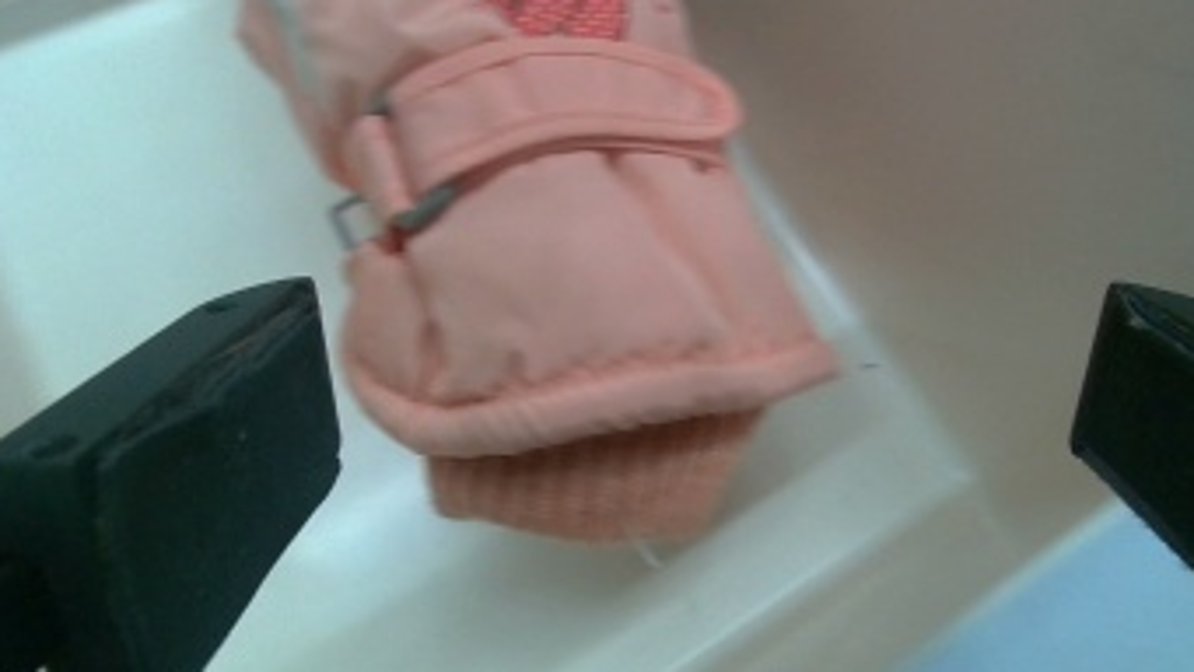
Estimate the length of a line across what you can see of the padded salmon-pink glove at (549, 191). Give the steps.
Real size ≈ 7.1 cm
Edges: (359, 249), (731, 136)
Apparent size = sqrt((731 - 359)^2 + (249 - 136)^2) = 389 px
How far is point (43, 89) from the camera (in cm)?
22.0
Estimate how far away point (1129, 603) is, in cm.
20.9
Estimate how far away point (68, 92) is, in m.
0.220
